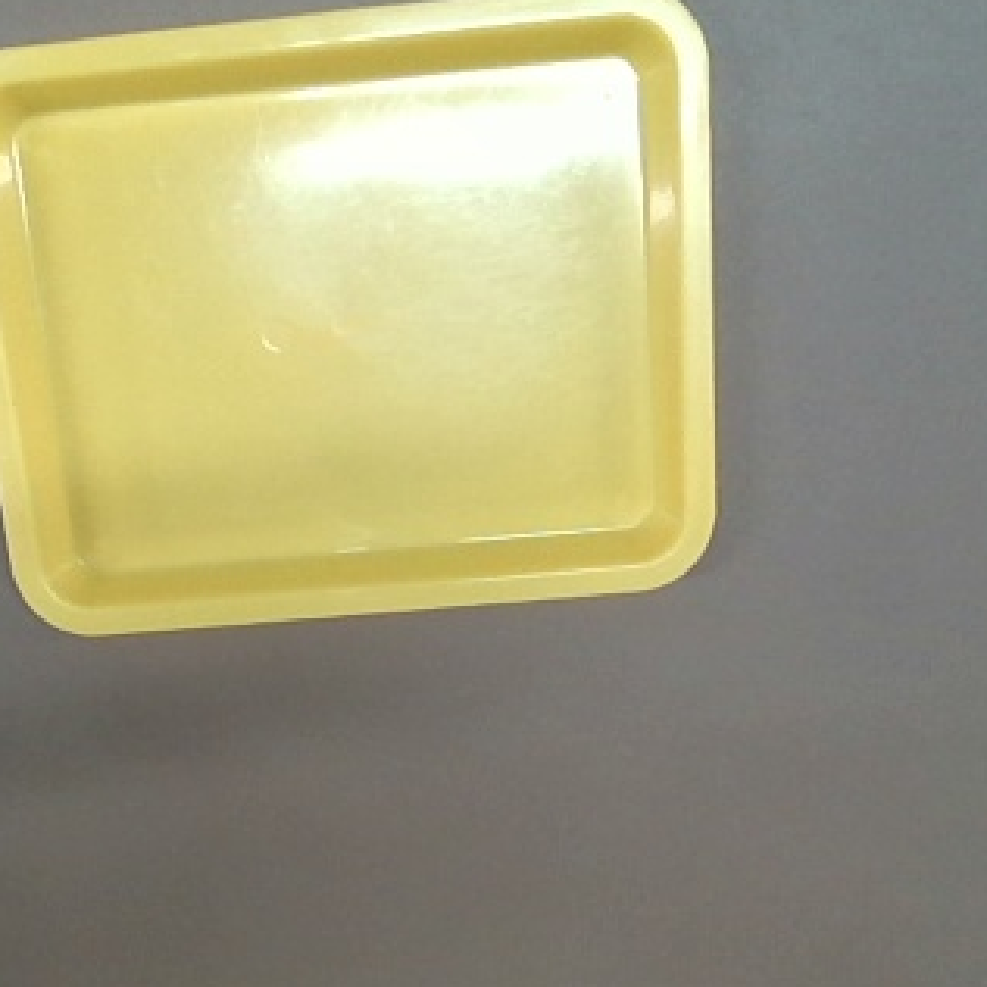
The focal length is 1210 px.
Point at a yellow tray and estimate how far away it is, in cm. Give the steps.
Location: (342, 301)
Endpoints: (315, 18), (376, 611)
Size in the image = √((376 − 315)² + (611 − 18)²) = 596 px
Real size ≈ 26.1 cm
Depth = focal length × real size ÷ size in the image = 1210 × 26.1 ÷ 596 = 53.0 cm
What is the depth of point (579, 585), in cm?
57.1
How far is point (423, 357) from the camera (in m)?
0.566
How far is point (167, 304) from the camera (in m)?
0.565
